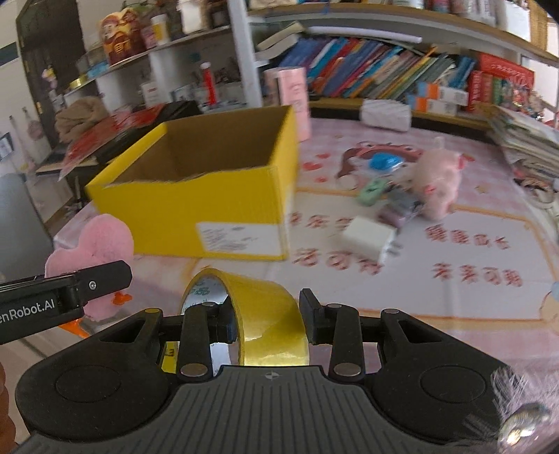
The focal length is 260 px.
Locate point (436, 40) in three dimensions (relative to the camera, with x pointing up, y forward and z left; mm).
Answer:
(583, 505, -504)

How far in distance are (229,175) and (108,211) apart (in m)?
0.183

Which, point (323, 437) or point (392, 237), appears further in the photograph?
point (392, 237)

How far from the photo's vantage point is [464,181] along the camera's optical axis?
373 mm

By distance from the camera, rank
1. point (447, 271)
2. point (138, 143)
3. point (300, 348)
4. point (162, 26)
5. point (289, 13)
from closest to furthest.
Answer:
point (300, 348)
point (447, 271)
point (138, 143)
point (289, 13)
point (162, 26)

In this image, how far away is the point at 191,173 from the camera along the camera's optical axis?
0.487 m

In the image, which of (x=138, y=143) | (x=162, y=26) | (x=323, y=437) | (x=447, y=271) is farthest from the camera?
(x=162, y=26)

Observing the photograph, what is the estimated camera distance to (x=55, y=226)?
1.918m

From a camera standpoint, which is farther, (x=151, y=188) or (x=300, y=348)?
(x=151, y=188)

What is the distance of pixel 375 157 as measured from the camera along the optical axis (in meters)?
0.419

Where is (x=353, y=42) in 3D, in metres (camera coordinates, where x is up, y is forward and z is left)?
(0.528, 0.558, -0.231)

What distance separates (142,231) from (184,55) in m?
0.979

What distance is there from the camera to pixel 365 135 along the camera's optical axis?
0.546 meters

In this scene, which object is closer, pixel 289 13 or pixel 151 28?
pixel 289 13

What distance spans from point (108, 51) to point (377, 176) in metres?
1.102

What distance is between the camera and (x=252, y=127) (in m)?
0.416

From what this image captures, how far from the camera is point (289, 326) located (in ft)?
0.356

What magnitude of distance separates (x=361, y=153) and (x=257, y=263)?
32.5 cm

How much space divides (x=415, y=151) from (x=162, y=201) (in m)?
0.488

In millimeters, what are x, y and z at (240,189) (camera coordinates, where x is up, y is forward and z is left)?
(39, 237, 28)

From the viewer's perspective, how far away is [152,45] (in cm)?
72.1

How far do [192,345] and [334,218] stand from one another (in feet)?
0.984

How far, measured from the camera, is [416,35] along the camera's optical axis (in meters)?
0.518
